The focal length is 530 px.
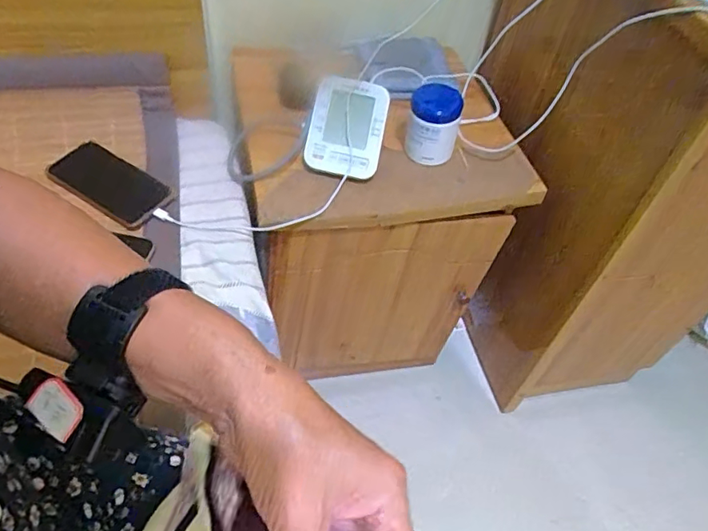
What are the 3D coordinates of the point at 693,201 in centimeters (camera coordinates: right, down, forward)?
(42.8, -8.0, 67.1)

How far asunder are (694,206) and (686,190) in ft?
0.148

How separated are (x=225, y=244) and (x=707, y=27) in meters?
0.564

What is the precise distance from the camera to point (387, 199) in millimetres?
715

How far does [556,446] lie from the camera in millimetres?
1046

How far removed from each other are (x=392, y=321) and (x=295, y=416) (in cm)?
74.4

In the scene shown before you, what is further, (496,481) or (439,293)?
(496,481)

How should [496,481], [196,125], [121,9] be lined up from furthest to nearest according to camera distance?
[496,481], [196,125], [121,9]

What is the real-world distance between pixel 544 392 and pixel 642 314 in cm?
29.7

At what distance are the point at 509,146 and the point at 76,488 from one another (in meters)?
0.643

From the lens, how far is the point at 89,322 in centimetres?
27.9

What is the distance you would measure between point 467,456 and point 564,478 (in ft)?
0.599

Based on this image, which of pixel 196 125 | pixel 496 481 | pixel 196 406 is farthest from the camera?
pixel 496 481

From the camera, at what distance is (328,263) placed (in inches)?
30.76

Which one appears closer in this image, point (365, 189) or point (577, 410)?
point (365, 189)

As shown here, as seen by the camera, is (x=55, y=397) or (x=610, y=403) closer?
(x=55, y=397)

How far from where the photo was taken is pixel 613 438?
1.071 meters

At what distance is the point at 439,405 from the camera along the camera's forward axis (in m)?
1.074

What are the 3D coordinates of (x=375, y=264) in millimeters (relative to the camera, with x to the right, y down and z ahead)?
(33, -2, 804)

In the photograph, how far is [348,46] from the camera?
0.896 m

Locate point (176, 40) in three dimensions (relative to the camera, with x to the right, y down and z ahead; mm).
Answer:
(-236, -299, 707)

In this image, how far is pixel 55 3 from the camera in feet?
2.153

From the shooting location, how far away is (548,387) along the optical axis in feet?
3.488
